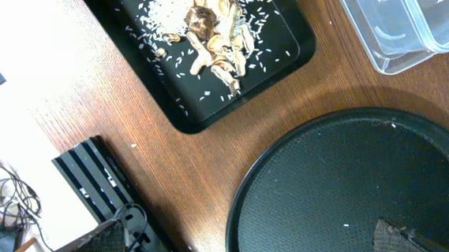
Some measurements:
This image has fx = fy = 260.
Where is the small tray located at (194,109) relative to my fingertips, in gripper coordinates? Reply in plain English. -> Go 7.4 cm left, 3.5 cm down and 24.2 cm forward.
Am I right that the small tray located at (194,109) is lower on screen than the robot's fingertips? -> No.
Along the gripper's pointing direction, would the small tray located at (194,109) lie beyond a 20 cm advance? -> Yes
